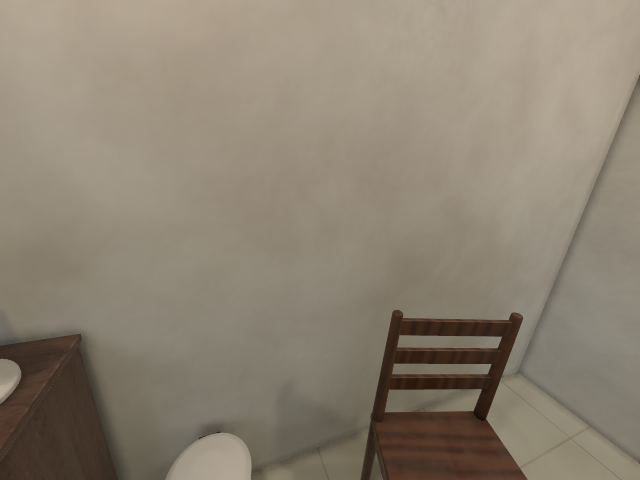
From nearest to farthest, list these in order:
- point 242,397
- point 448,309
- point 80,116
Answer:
point 80,116
point 242,397
point 448,309

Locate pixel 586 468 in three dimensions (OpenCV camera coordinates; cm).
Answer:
(124.7, 106.9, 119.5)

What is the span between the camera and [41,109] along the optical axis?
0.51m

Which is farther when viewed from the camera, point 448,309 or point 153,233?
point 448,309

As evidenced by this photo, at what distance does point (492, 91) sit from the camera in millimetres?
896

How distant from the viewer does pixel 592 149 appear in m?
1.22

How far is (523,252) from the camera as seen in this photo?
4.235 feet

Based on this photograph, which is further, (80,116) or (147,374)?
(147,374)

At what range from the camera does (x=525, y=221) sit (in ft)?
3.98

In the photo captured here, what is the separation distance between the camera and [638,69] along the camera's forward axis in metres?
1.15

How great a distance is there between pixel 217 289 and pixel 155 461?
689 millimetres

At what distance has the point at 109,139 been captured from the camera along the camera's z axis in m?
0.56

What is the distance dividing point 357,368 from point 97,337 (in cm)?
92.7

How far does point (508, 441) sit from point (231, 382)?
4.647ft

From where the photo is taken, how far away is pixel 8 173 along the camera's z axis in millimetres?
524

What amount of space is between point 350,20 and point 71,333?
1086mm

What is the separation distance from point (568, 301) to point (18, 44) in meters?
2.31

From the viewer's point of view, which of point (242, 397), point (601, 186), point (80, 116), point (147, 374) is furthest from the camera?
point (601, 186)

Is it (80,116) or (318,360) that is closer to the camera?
(80,116)

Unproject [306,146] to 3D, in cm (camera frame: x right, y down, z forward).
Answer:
(-3.8, -26.5, 72.5)

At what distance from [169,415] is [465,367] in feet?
4.82

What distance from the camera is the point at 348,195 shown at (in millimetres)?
824

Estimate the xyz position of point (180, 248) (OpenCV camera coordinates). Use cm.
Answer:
(-37.8, 2.3, 69.2)
